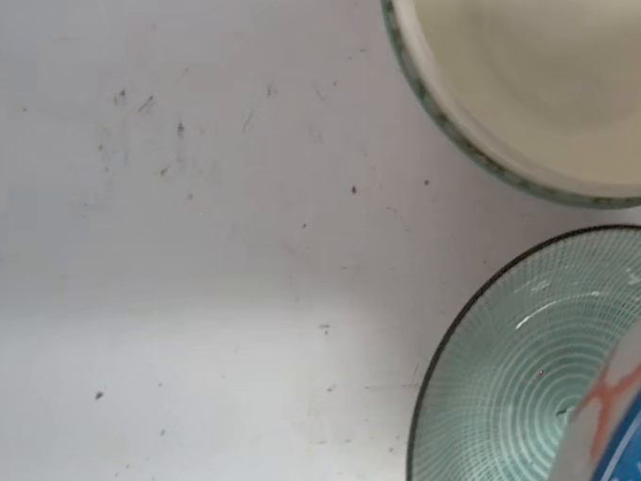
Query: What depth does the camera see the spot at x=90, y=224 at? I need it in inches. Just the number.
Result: 9.0
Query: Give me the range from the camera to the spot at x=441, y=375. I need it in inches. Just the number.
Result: 6.4
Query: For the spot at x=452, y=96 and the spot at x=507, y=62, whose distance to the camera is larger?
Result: spot at x=507, y=62
